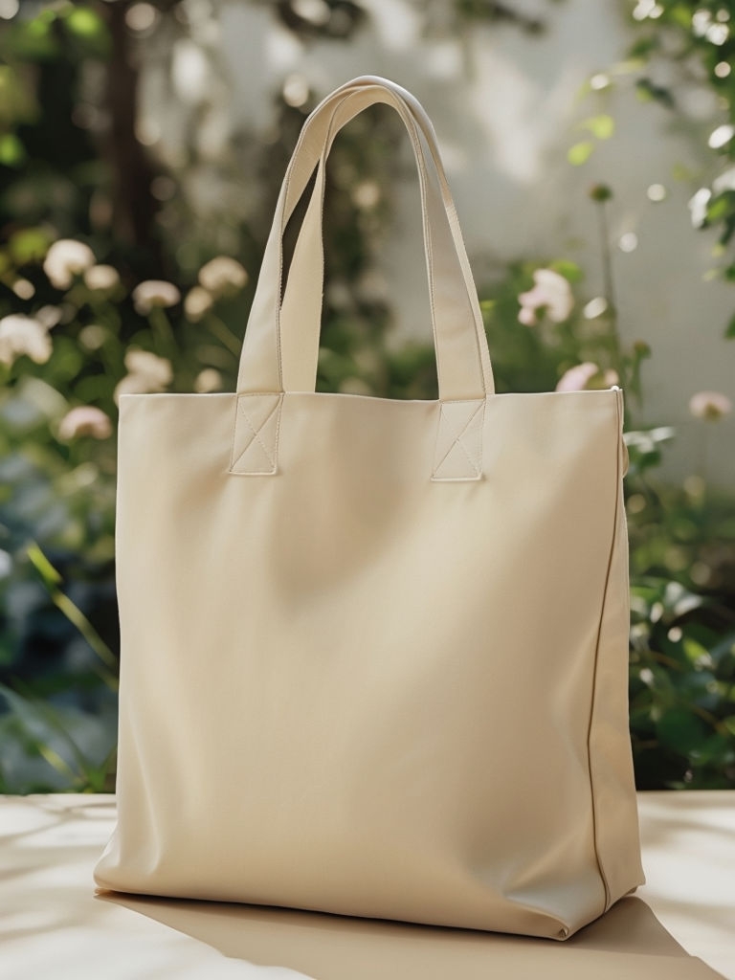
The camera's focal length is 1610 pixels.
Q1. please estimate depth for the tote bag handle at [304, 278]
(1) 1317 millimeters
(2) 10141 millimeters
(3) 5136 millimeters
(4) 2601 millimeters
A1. 1

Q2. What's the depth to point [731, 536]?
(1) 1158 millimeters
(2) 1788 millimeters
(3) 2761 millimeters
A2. 2

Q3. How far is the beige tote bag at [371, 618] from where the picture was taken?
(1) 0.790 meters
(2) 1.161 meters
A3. 2

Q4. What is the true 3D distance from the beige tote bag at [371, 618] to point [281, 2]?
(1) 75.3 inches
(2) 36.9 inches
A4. 2

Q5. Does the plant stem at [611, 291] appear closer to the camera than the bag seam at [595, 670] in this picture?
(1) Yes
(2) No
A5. 2

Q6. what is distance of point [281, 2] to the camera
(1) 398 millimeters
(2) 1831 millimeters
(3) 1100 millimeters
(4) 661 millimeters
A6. 2

